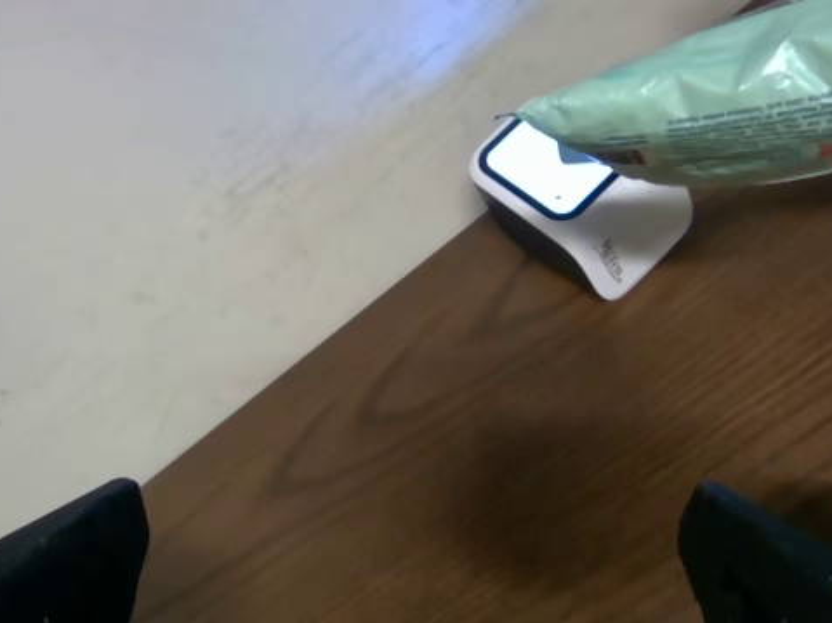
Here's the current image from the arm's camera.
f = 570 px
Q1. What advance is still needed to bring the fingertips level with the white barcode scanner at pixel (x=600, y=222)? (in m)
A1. 0.262 m

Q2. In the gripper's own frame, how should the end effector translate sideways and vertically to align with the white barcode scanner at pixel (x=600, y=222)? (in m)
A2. 0.117 m to the right and 0.030 m down

